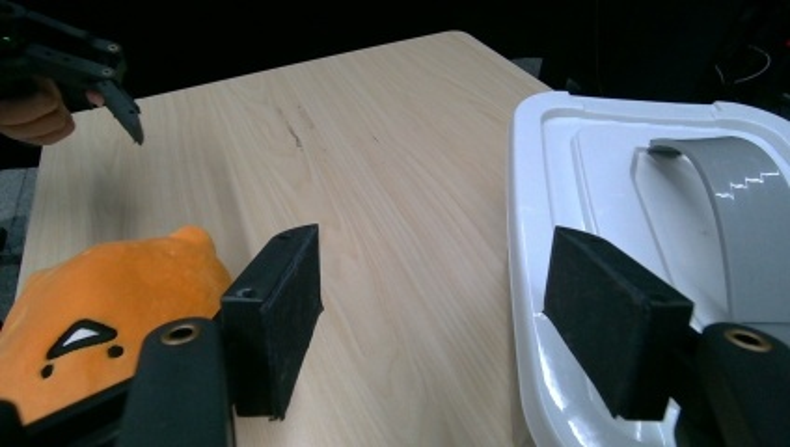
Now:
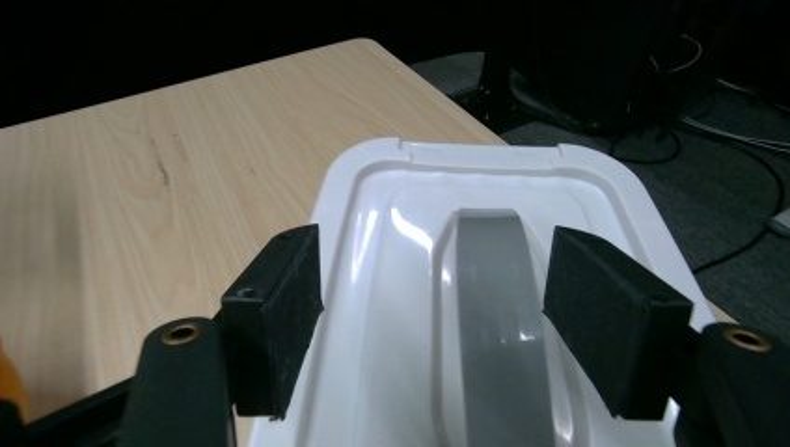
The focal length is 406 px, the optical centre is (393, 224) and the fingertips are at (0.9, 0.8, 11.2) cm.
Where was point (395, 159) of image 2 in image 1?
[571, 107]
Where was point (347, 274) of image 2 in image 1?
[557, 192]
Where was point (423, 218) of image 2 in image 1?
[606, 154]
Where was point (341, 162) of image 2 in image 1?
[525, 107]
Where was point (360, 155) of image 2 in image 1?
[539, 103]
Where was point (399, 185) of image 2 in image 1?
[575, 129]
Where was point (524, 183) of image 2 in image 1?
[689, 131]
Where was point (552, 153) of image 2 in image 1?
[709, 109]
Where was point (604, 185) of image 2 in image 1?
[768, 135]
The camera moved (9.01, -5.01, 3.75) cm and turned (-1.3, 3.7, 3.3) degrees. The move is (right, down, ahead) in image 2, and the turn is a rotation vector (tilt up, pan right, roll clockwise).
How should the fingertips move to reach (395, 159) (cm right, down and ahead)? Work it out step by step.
In image 1: (571, 107)
Lens distortion: small
Without the rotation = (571, 107) rotated by (1.3, -3.7, -3.3) degrees = (535, 91)
Disparity in x = 535 - 395 = 140 px
Pixels from centre = 535 - 393 = 142 px
Depth = (focal length · move right - pixels from centre · move ahead) / disparity = (406 · 9.01 - 142 · 3.75) / 140 = (3658.06 - 532.5) / 140 = 3125.56 / 140 = 22.3 cm
Right of the camera = (x - centre x) · depth / focal length = (395 - 393) · 22.3 / 406 = 0.1 cm
Down from the camera = (y - centre y) · depth / focal length = (159 - 224) · 22.3 / 406 = -3.6 cm
Offset = (right, down, depth) - fingertips = (0.1, -3.6, 22.3) - (0.9, 0.8, 11.2) = (-0.8, -4.4, 11.1) cm
Between the fingers? no
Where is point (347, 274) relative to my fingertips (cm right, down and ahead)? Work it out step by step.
In image 1: (557, 192)
Lens distortion: small
Without the rotation = (557, 192) rotated by (1.3, -3.7, -3.3) degrees = (525, 175)
Disparity in x = 525 - 347 = 178 px
Pixels from centre = 525 - 393 = 132 px
Depth = (focal length · move right - pixels from centre · move ahead) / disparity = (406 · 9.01 - 132 · 3.75) / 178 = (3658.06 - 495) / 178 = 3163.06 / 178 = 17.8 cm
Right of the camera = (x - centre x) · depth / focal length = (347 - 393) · 17.8 / 406 = -2.0 cm
Down from the camera = (y - centre y) · depth / focal length = (274 - 224) · 17.8 / 406 = 2.2 cm
Offset = (right, down, depth) - fingertips = (-2.0, 2.2, 17.8) - (0.9, 0.8, 11.2) = (-2.9, 1.4, 6.6) cm
Between the fingers? no
